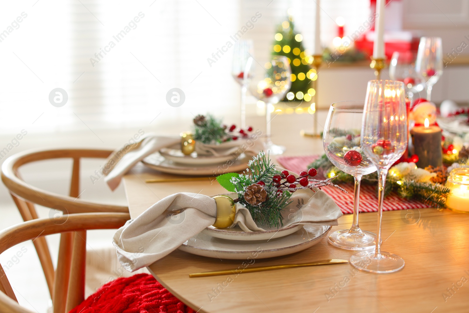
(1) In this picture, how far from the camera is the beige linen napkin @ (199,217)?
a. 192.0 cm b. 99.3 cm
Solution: b
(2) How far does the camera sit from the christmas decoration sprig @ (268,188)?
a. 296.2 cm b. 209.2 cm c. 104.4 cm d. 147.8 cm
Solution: c
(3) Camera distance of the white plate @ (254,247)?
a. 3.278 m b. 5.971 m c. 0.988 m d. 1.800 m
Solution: c
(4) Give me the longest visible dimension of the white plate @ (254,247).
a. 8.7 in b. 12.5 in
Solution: a
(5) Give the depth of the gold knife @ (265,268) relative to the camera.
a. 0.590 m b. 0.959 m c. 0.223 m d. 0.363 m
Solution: b
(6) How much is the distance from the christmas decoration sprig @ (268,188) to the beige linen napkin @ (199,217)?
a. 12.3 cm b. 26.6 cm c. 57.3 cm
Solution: a
